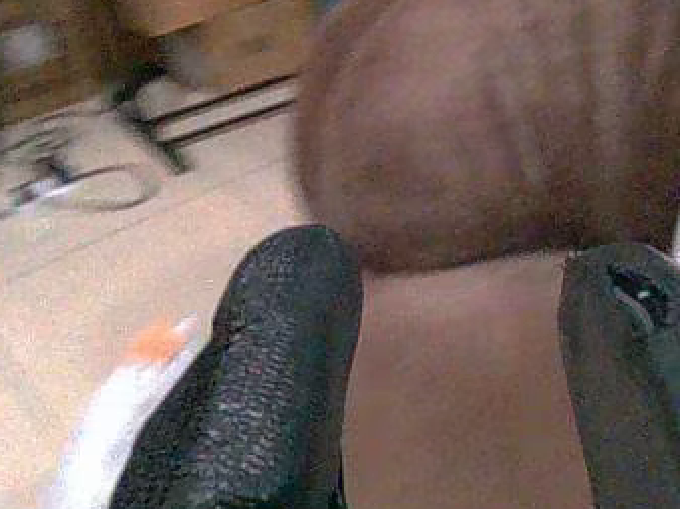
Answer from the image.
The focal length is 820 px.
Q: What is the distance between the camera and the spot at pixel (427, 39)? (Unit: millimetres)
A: roughly 764 mm
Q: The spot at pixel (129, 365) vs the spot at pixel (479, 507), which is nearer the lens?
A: the spot at pixel (479, 507)
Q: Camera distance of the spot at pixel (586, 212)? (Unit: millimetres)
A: roughly 821 mm
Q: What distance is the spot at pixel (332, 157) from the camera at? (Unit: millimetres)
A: roughly 788 mm
